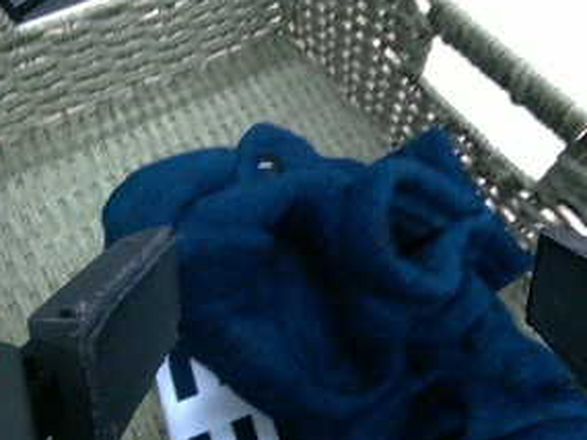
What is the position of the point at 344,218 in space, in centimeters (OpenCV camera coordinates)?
(1.8, 0.0, 15.8)

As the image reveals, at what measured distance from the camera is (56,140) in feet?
1.000

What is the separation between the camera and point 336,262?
0.530ft

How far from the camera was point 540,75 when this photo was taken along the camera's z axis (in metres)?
0.166

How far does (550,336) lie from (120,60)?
0.302 m

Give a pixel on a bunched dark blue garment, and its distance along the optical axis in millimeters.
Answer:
[363, 284], 159 millimeters

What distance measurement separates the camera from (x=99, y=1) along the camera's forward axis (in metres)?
0.271

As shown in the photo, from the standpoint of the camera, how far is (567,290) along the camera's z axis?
0.081 m

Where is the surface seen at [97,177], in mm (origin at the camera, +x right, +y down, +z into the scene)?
(-124, -27, 290)

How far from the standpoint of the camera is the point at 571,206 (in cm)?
18.1

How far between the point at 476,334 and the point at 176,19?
265mm

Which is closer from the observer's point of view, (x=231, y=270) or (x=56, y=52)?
(x=231, y=270)

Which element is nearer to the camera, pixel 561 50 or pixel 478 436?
pixel 478 436

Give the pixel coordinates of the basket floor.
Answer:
(13, 212)

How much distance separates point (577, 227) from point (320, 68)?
0.684 feet

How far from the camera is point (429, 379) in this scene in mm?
185

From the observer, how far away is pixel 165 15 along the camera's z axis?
0.964 ft

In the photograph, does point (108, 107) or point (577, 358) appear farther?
point (108, 107)

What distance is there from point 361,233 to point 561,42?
31.4 centimetres
